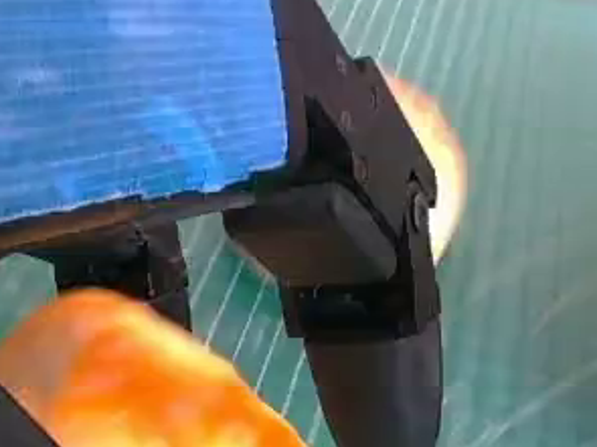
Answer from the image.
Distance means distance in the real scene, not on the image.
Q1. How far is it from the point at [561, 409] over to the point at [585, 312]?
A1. 1.6 inches

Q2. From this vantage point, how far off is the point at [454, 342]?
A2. 9.4 inches

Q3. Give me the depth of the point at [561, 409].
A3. 8.7 inches

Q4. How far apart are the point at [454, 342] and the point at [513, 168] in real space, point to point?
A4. 3.6 inches

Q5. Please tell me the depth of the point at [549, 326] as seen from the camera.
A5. 9.6 inches

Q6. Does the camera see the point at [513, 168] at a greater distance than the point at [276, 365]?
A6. yep

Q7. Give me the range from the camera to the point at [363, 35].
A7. 14.5 inches

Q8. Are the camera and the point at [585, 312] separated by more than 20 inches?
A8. nope

